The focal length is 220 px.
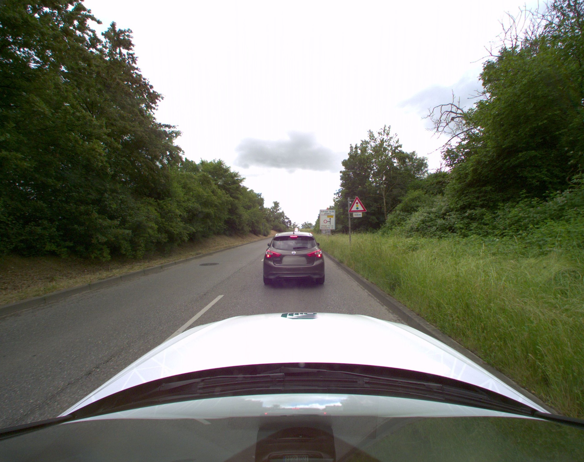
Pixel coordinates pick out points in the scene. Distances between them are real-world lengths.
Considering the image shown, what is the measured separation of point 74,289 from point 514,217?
15.6m

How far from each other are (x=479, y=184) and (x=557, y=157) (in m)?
3.14

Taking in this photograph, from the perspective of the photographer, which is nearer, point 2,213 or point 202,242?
point 2,213

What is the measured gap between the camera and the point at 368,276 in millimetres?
6182

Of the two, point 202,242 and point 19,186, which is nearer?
point 19,186

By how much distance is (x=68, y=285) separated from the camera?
5.65 m

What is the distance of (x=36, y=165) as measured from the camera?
5424mm

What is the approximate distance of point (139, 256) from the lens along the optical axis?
953cm

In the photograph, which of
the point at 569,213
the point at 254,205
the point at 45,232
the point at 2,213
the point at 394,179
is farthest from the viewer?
the point at 254,205

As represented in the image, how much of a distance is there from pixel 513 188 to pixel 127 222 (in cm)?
1944

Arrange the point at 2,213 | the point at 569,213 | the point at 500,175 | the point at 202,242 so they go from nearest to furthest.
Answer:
the point at 2,213 < the point at 569,213 < the point at 500,175 < the point at 202,242

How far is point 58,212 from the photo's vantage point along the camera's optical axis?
7465mm

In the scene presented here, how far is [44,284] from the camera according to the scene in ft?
19.0

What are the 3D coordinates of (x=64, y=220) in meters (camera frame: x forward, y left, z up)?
(8.06, 8.54, 0.35)

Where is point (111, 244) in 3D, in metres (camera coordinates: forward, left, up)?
(8.86, 7.50, -0.58)

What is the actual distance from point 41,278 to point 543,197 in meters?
19.9

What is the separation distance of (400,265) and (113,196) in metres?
10.9

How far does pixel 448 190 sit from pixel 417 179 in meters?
19.6

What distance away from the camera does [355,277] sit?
265 inches

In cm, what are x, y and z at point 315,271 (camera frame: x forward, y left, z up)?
(588, -54, -112)

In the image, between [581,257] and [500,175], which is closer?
[581,257]

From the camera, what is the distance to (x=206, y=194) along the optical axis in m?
15.3

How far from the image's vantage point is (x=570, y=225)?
6.70m
